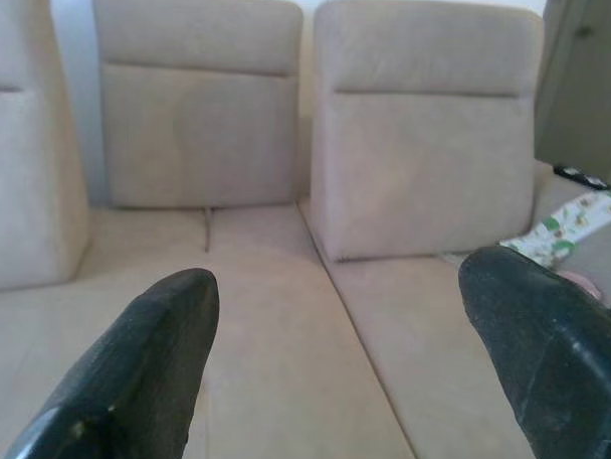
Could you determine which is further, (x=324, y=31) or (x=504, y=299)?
(x=324, y=31)

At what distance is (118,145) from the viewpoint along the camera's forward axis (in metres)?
1.049

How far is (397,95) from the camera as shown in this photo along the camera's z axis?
917mm

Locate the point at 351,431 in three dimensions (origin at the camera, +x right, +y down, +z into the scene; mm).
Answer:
(68, 299, 594)

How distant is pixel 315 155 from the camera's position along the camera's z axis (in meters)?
0.986

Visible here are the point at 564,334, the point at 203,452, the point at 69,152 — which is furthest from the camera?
the point at 69,152

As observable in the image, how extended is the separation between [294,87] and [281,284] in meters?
0.589

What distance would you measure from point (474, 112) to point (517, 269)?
992 millimetres

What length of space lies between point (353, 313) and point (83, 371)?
80.3cm

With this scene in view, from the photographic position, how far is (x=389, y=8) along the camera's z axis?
0.877m

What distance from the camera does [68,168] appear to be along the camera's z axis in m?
0.830

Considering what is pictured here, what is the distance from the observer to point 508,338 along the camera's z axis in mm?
81

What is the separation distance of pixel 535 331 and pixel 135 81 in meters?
1.136

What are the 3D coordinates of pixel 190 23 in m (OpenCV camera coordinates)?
(-0.294, -0.525, 1.024)

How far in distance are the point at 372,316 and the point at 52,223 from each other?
675 mm

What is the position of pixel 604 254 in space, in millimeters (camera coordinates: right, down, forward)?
(658, 54, 883)

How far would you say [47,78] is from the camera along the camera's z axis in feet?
2.512

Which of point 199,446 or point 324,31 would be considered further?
point 324,31

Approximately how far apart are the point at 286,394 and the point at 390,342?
239mm

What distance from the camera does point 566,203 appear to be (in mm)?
991

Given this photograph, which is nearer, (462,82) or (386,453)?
(386,453)

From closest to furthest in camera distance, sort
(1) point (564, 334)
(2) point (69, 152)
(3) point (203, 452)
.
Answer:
(1) point (564, 334)
(3) point (203, 452)
(2) point (69, 152)

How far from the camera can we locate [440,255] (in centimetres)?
99.5
